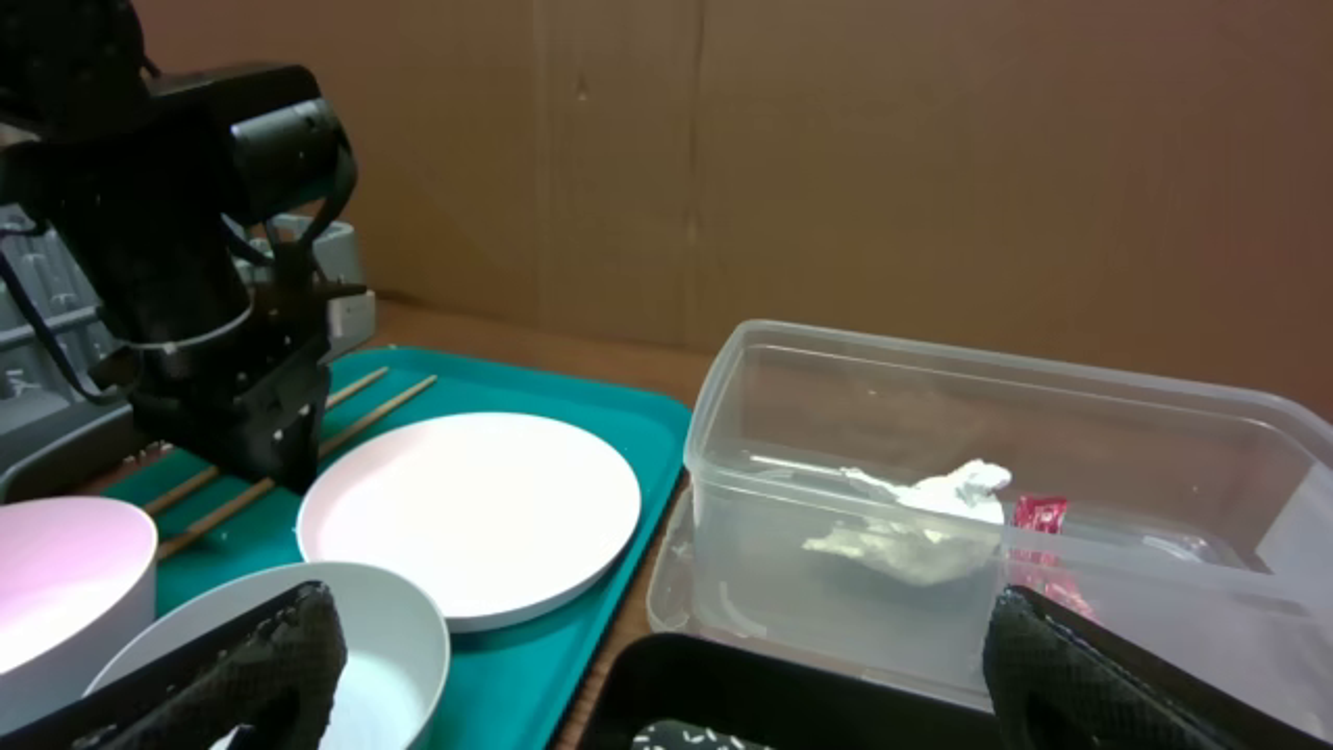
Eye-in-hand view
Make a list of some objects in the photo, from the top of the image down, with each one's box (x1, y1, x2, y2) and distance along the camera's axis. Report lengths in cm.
- clear plastic container: [650, 323, 1333, 740]; 40.7 cm
- teal tray: [108, 348, 689, 750]; 29.5 cm
- crumpled white plastic wrapper: [802, 460, 1012, 588]; 27.2 cm
- red wrapper: [1010, 496, 1096, 621]; 25.8 cm
- white bowl: [0, 498, 158, 733]; 30.2 cm
- white bowl: [87, 562, 450, 750]; 28.3 cm
- black tray: [579, 633, 1002, 750]; 27.1 cm

